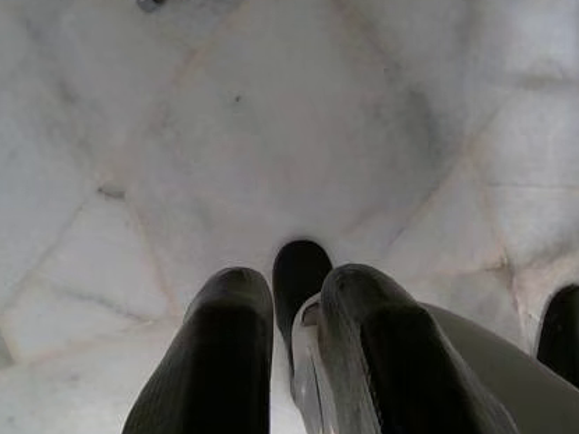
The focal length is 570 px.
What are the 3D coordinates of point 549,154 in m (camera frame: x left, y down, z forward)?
(-0.299, -0.072, 0.676)

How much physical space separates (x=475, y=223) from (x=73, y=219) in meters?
0.468

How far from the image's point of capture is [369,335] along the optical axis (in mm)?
72

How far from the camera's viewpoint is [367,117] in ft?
2.196

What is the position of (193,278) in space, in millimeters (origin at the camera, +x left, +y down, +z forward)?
(112, 72, 656)

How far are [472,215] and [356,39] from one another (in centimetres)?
24.3

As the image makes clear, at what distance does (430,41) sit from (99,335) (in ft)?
1.690

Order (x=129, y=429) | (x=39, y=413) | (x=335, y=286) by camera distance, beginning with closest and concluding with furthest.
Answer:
(x=129, y=429) < (x=335, y=286) < (x=39, y=413)

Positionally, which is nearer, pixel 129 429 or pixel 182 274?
pixel 129 429

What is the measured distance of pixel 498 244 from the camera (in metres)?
0.669

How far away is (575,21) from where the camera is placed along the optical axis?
0.682 m

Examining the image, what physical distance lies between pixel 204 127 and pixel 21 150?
219mm

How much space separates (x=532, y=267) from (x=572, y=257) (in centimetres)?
4.8

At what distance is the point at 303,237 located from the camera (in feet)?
2.171

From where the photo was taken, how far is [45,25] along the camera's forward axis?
663 mm

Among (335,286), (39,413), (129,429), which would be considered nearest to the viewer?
(129,429)

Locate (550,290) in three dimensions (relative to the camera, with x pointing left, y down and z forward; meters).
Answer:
(-0.301, 0.086, 0.668)

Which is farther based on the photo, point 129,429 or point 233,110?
point 233,110

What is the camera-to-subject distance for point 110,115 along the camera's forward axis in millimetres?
660

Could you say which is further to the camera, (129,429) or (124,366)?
(124,366)

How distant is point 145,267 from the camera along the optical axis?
65.4 cm

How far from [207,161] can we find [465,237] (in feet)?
1.022

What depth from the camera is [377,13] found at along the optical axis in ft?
2.208
